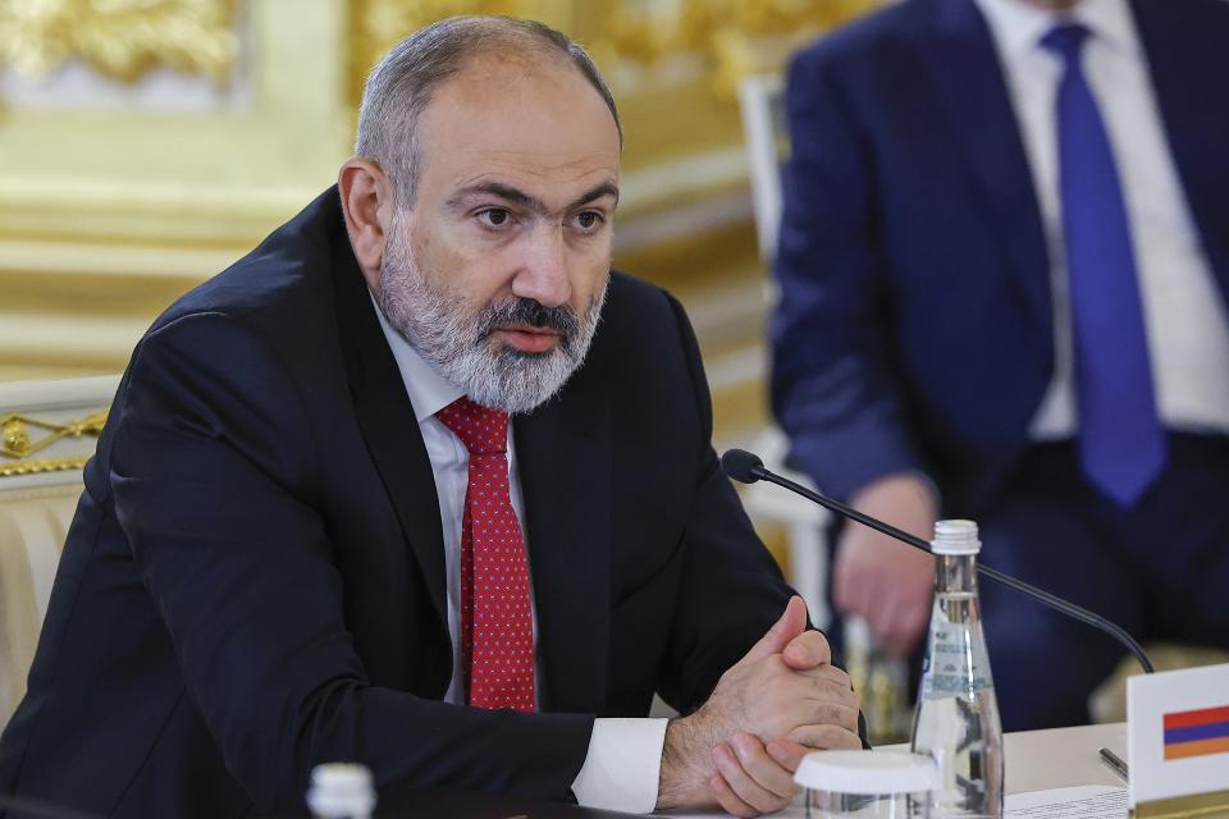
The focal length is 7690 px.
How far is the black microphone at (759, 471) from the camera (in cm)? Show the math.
Edge pixels: (723, 457), (1146, 652)
Actual size across the line of sight ≈ 28.8 cm
Apparent size = √((1146 - 723)² + (652 - 457)²) = 466 px
Depth = focal length × actual size / apparent size = 7690 × 28.8 / 466 = 475.3 cm
